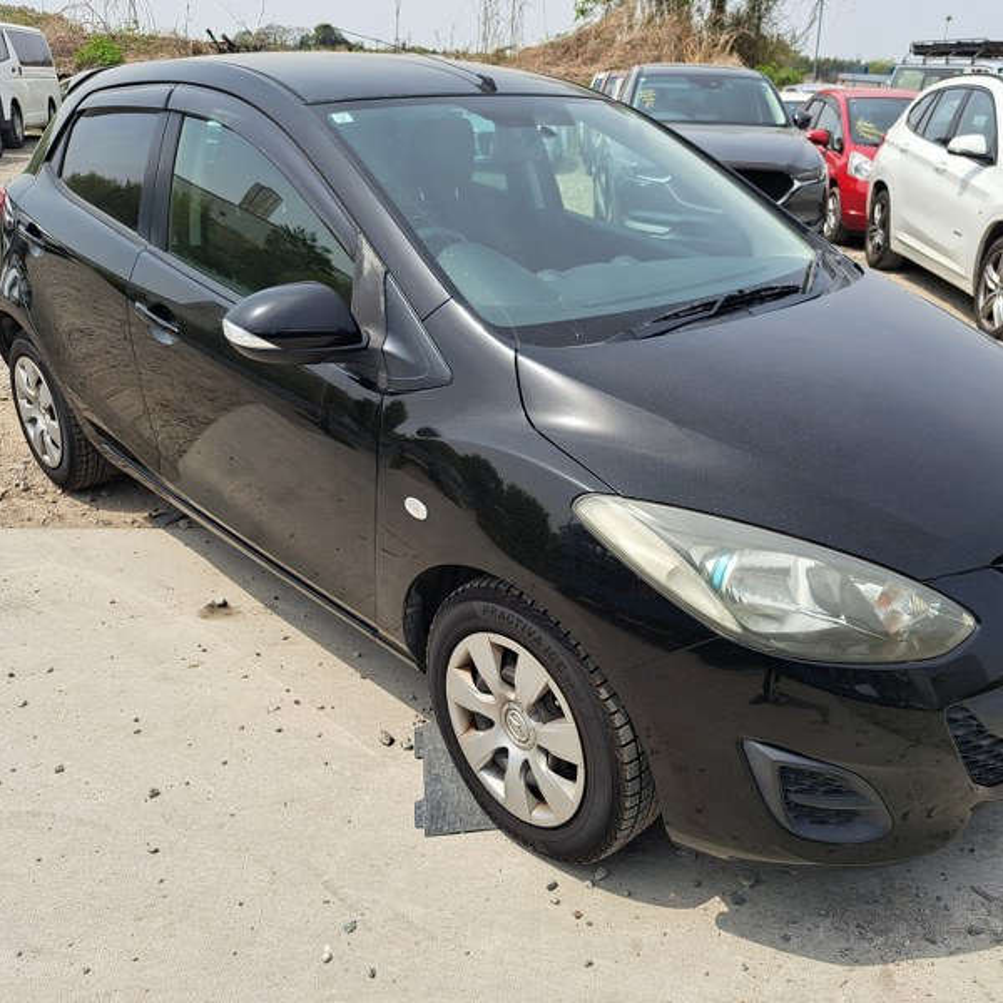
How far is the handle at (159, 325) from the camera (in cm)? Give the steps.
Edges: (132, 303), (179, 337)
Physical size ≈ 14.7 cm
Size in pixels = √((179 - 132)² + (337 - 303)²) = 58 px
Focal length ≈ 930 px
Distance from the camera = focal length × physical size / size in pixels = 930 × 14.7 / 58 = 235.7 cm
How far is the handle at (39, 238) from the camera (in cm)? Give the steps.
Edges: (18, 222), (63, 257)
Physical size ≈ 17.6 cm
Size in pixels = √((63 - 18)² + (257 - 222)²) = 57 px
Distance from the camera = focal length × physical size / size in pixels = 930 × 17.6 / 57 = 287.2 cm
